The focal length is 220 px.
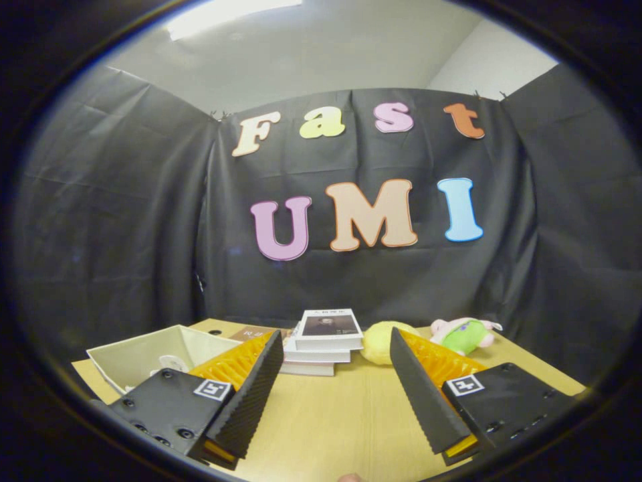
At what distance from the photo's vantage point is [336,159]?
39.45 inches

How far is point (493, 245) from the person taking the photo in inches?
27.90

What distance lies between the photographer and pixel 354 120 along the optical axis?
99.8 cm

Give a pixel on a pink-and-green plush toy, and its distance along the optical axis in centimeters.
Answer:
[466,335], 39.6 centimeters

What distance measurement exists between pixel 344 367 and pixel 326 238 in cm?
63.5

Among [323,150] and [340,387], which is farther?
[323,150]

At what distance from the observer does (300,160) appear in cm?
105.9

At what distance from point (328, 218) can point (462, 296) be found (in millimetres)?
706

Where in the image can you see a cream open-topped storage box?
(140,358)

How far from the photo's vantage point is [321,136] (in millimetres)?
1043

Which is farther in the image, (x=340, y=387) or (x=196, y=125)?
(x=196, y=125)

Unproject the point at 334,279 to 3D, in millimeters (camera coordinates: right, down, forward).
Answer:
(56, 195, 955)

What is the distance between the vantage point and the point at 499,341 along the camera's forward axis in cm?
43.5

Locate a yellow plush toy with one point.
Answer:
(382,341)

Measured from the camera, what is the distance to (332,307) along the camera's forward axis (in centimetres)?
94.4

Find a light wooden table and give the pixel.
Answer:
(334, 415)

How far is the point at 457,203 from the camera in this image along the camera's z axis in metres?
0.810

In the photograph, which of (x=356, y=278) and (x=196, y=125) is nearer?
(x=356, y=278)

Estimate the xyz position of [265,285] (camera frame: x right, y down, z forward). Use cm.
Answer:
(-27.3, 24.6, 103.1)

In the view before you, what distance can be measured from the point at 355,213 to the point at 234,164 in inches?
32.25

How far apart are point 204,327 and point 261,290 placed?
0.355 metres
